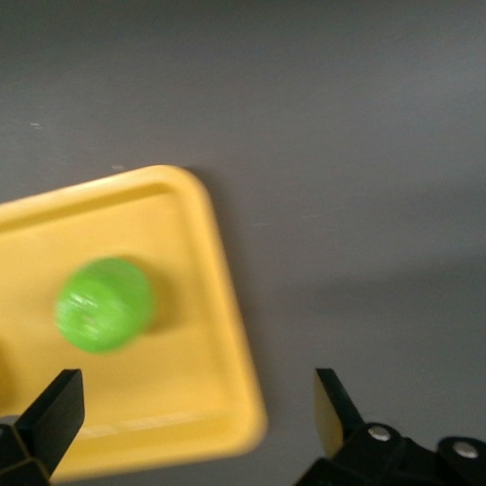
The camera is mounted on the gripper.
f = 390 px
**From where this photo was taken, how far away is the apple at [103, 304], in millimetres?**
roughly 278 millimetres

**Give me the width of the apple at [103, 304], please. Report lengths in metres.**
roughly 0.079 metres

